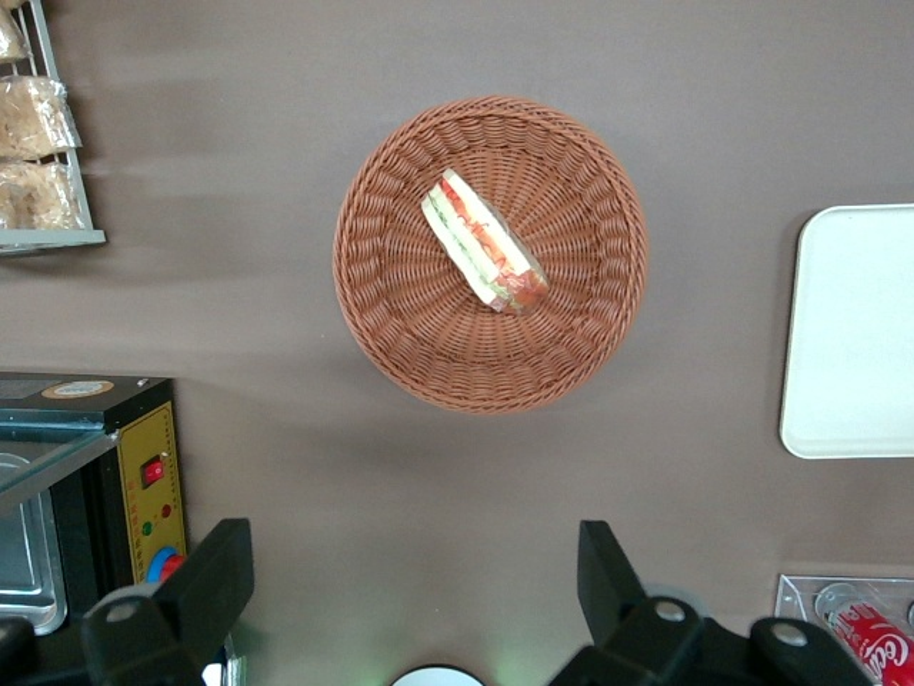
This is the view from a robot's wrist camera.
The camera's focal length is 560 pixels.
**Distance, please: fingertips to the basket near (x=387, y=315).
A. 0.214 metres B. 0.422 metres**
B

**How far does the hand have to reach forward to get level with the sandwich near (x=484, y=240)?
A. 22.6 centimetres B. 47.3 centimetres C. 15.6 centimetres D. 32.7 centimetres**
D

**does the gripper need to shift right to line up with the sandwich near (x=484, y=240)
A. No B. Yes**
B

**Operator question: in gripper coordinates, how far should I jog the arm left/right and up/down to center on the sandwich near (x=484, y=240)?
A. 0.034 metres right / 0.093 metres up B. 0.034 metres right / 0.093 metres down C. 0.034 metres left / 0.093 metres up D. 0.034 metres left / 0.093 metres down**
A

